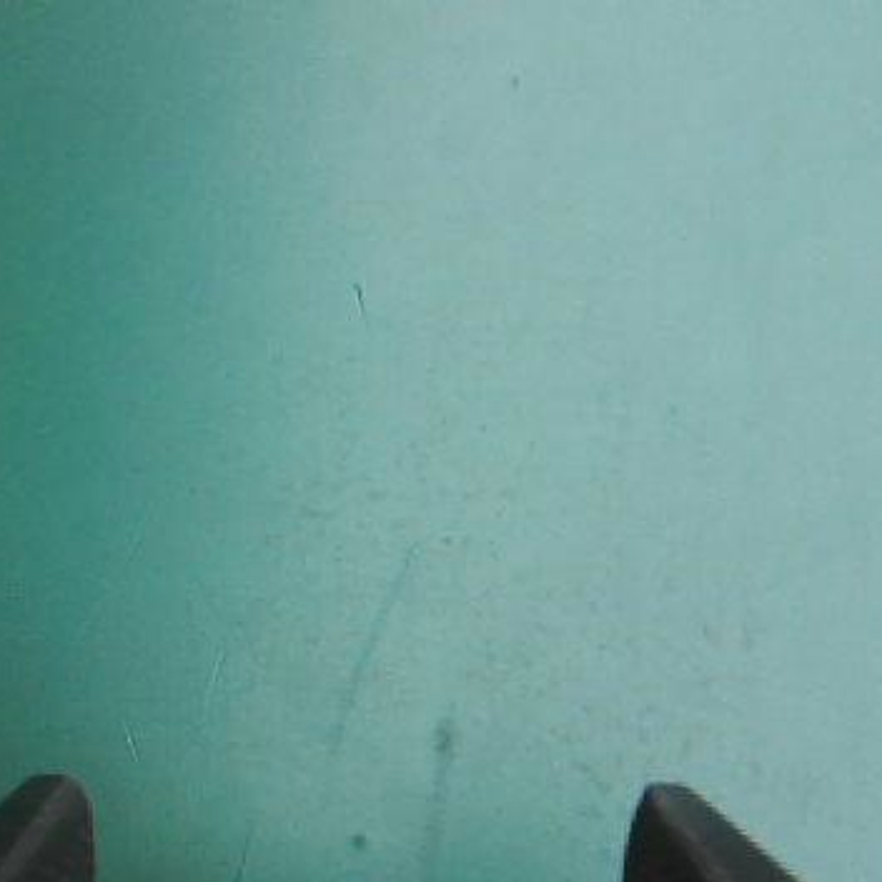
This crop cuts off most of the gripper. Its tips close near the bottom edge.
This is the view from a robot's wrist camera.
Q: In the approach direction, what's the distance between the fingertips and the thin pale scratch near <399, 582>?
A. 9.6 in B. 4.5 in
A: A
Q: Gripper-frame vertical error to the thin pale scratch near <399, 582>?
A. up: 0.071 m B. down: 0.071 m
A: B
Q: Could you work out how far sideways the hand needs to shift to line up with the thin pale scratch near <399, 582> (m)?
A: Right: 0.015 m
